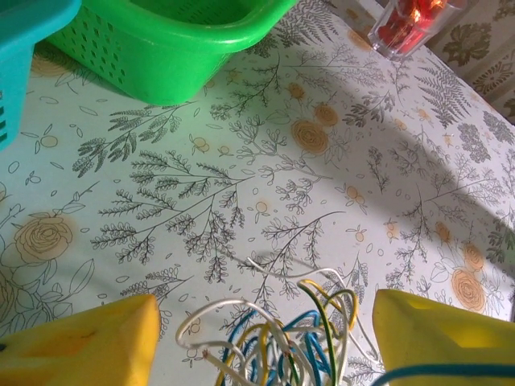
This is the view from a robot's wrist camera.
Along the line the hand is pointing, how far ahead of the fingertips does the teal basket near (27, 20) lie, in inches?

2.2 inches in the pointing direction.

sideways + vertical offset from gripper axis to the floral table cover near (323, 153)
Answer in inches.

Move 2.2 inches to the right and 0.9 inches down.

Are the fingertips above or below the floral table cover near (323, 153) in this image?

In the image, the fingertips are below the floral table cover near (323, 153).

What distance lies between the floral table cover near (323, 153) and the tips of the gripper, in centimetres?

Looks like 21.8 centimetres.

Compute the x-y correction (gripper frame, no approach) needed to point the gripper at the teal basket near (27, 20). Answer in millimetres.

To line the gripper up with the teal basket near (27, 20) in its own frame, it should move 84 millimetres to the left and 79 millimetres up.

